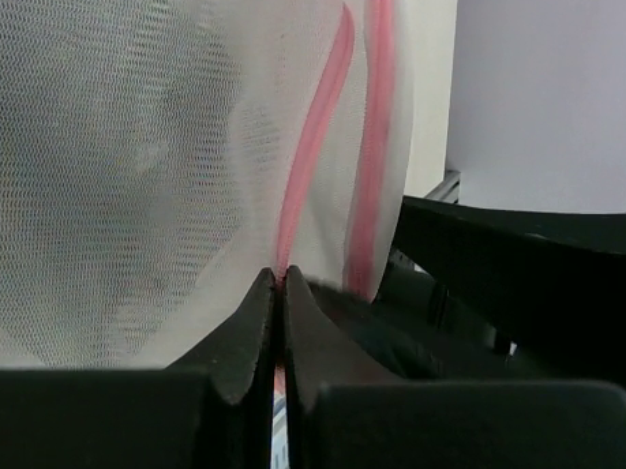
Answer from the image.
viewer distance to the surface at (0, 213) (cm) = 15
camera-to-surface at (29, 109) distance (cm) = 15
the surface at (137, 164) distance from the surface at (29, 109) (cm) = 3
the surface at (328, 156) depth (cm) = 17
